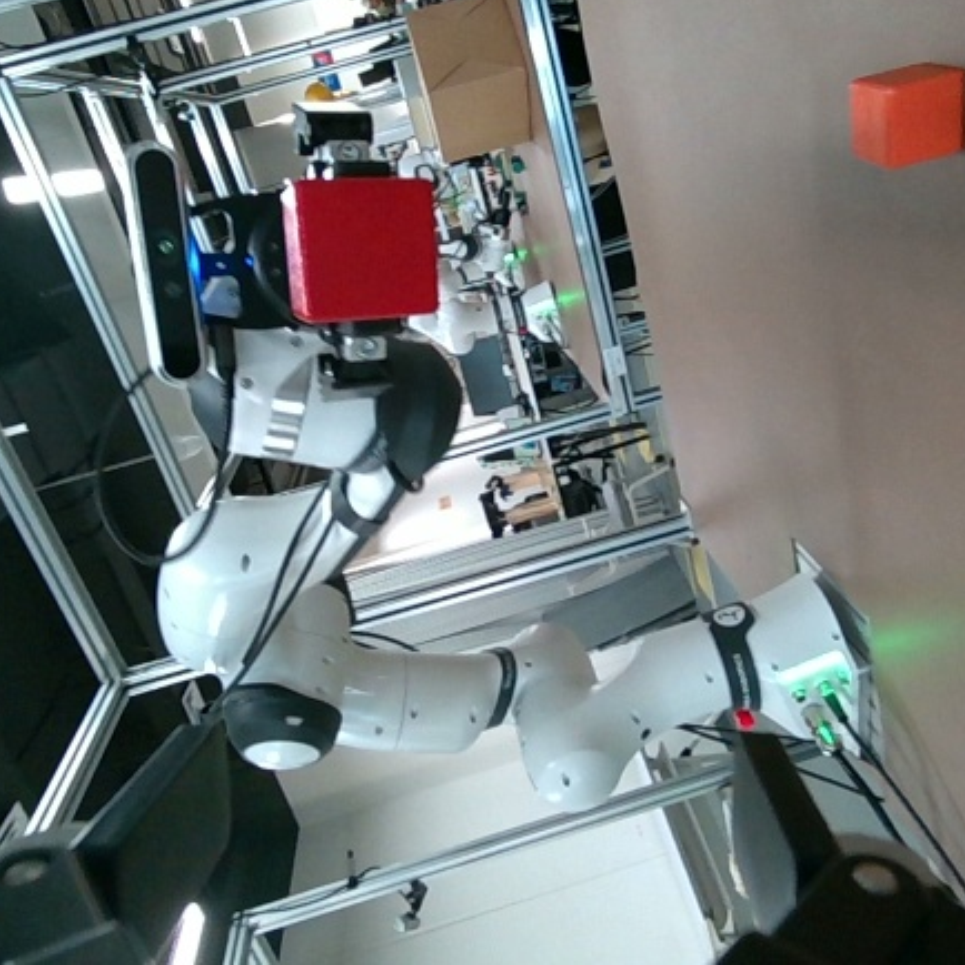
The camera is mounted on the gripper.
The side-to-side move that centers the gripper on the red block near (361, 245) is 6.8 cm left.
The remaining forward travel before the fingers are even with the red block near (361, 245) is 23.5 cm.
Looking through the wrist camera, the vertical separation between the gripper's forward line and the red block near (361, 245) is 11.8 cm up.
